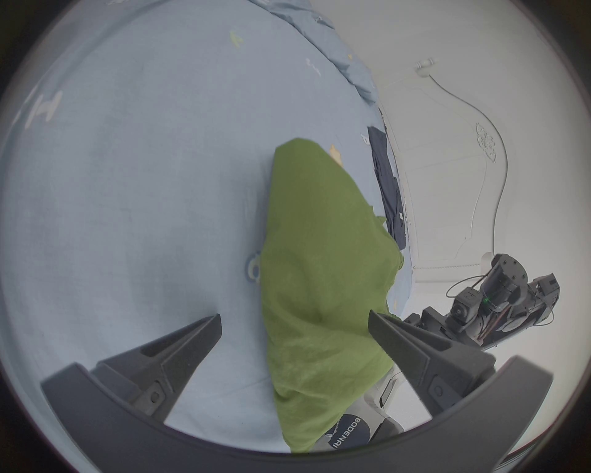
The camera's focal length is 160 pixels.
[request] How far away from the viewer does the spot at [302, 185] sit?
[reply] 10.5 centimetres
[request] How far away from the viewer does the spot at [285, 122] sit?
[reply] 15.5 centimetres
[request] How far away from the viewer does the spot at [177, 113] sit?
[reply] 7.7 centimetres
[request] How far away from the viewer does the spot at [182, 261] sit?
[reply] 7.9 centimetres
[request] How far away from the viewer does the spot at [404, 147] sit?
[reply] 74.2 centimetres
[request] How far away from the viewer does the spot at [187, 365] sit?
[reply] 4.9 centimetres
